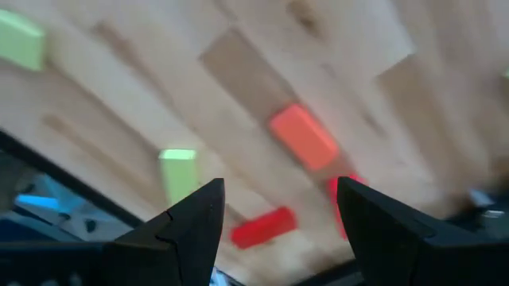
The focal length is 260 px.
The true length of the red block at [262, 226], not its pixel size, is 8 centimeters.
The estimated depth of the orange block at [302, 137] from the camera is 22 centimeters.
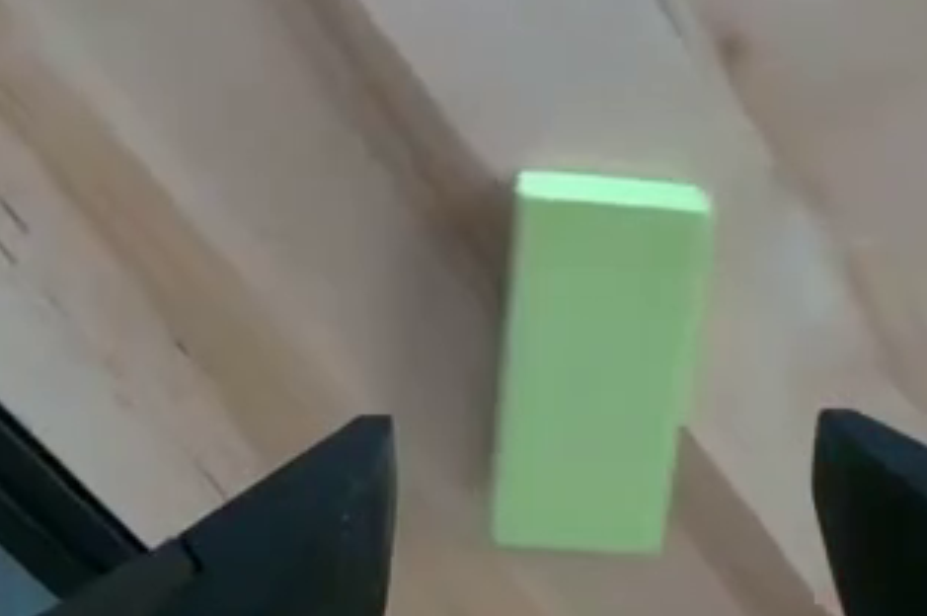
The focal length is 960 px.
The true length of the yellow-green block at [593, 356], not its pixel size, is 6 centimeters.
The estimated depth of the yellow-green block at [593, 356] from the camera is 15 centimeters.
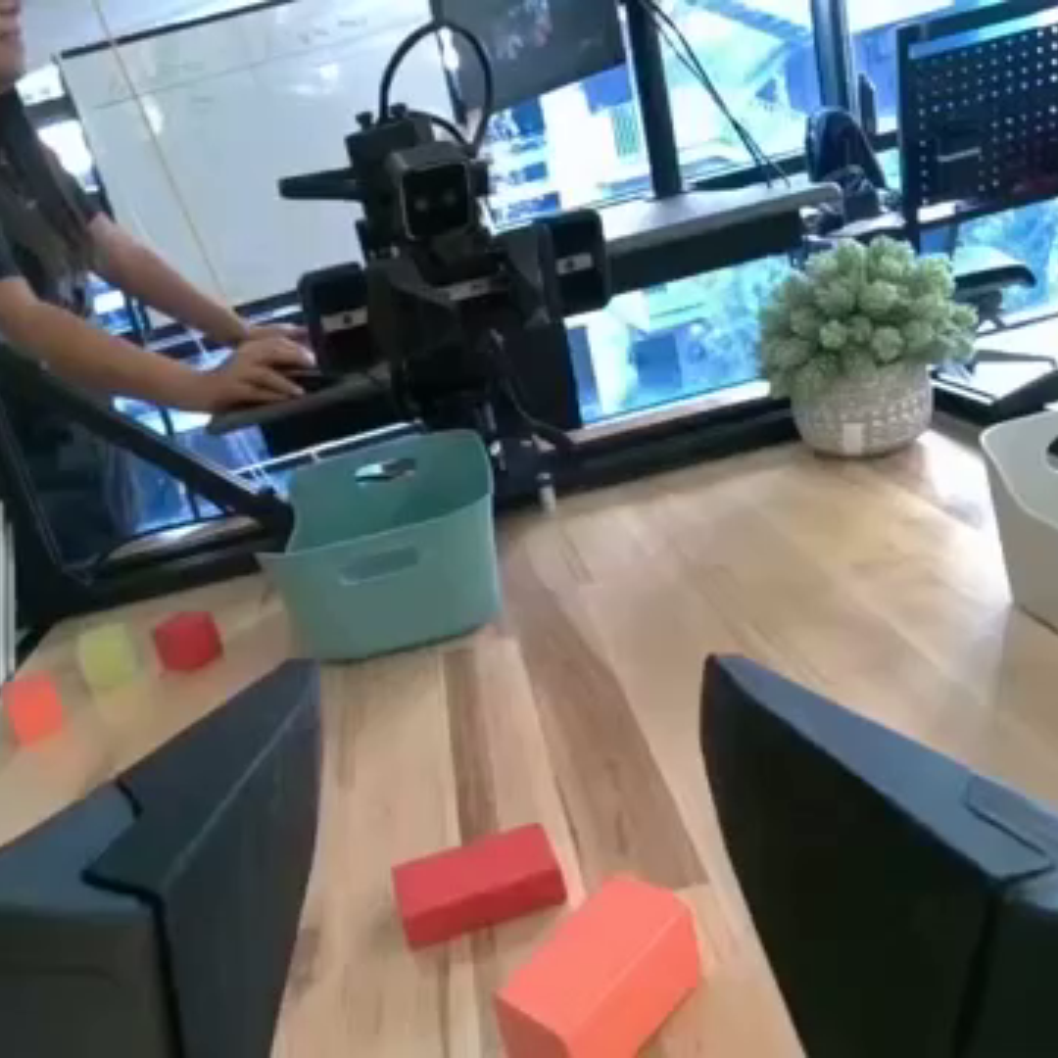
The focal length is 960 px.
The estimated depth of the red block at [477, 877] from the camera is 34 centimeters.
